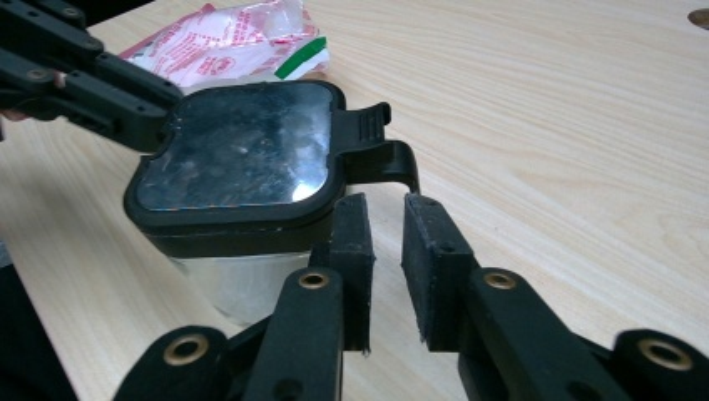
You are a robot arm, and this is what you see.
The camera sees the point at (566, 54) at a depth of 30.3 cm.
From where the picture was taken, the point at (469, 380) is about 7.0 cm away.
Between the point at (566, 54) and the point at (557, 129), the distance is 10.3 cm.
Relative to the point at (557, 129), the point at (475, 29) is further back by 9.9 cm.
In camera coordinates, the point at (181, 112) has a depth of 14.2 cm.
For the point at (84, 319) versus the point at (619, 324), closer to the camera is the point at (619, 324).
